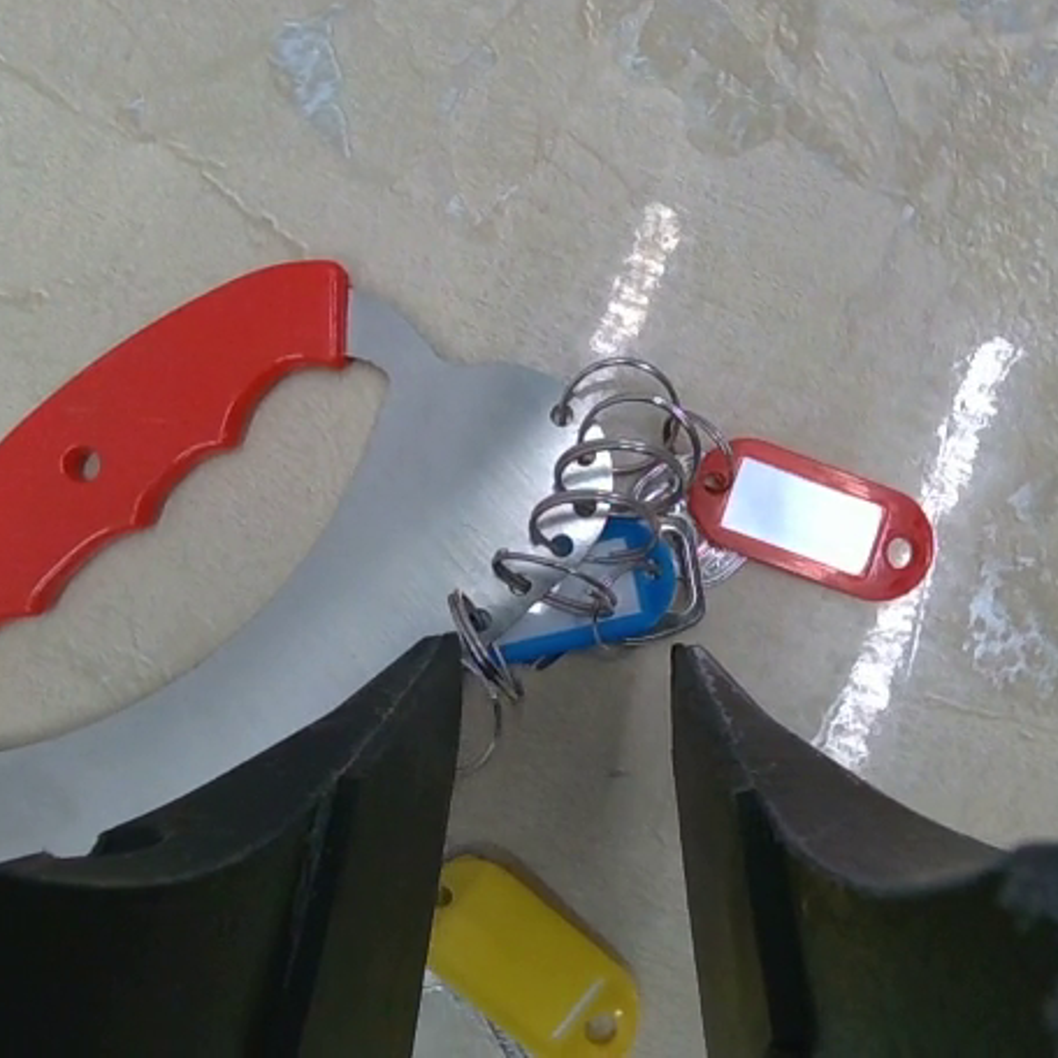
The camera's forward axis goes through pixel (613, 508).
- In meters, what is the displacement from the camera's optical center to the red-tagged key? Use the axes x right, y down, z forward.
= 0.033, 0.001, 0.174
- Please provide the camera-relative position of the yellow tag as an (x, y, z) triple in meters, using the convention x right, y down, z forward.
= -0.021, 0.081, 0.166
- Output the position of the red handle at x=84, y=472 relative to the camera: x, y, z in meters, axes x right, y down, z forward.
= -0.101, -0.007, 0.172
